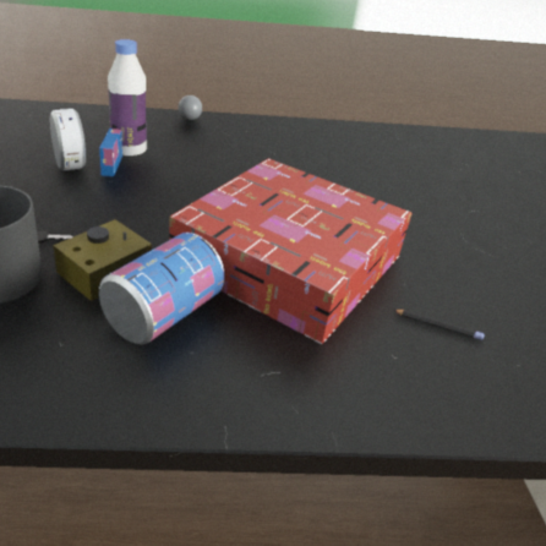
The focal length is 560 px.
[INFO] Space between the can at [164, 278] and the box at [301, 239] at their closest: 0.5 inches
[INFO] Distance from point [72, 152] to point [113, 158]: 2.3 inches
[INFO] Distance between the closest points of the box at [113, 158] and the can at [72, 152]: 0.8 inches
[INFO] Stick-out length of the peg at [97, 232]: 0.3 inches
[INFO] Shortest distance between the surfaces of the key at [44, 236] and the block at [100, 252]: 1.6 inches
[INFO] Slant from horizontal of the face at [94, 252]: 0 deg
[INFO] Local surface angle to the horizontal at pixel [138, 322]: 90 deg
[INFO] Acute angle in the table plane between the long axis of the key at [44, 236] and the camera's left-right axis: 14 deg
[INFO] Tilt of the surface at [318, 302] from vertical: 0 deg
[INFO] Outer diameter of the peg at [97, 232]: 0.9 inches
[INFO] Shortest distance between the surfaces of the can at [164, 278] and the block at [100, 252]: 1.0 inches
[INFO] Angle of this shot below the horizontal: 37 deg
